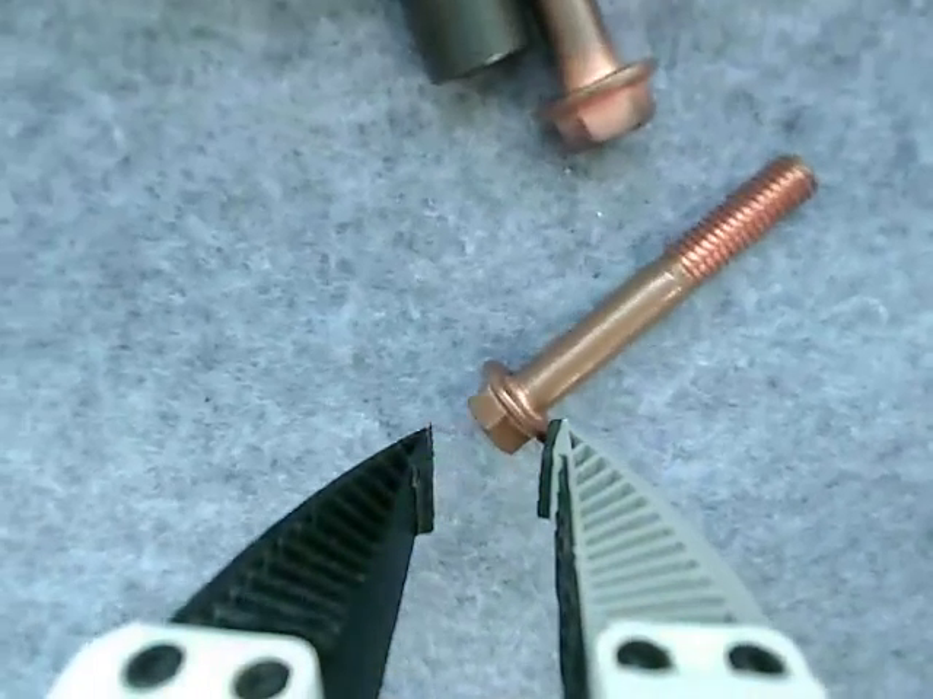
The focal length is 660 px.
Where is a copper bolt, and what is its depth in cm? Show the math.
Pixel: (642, 299)
Endpoints: (482, 430), (789, 156)
Size in the image = sqrt((789 - 482)**2 + (430 - 156)**2) = 411 px
True size ~ 7.4 cm
Depth = focal length * true size / size in the image = 660 * 7.4 / 411 = 11.9 cm
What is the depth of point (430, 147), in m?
0.118
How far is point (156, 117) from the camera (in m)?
0.117
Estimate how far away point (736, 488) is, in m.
0.143
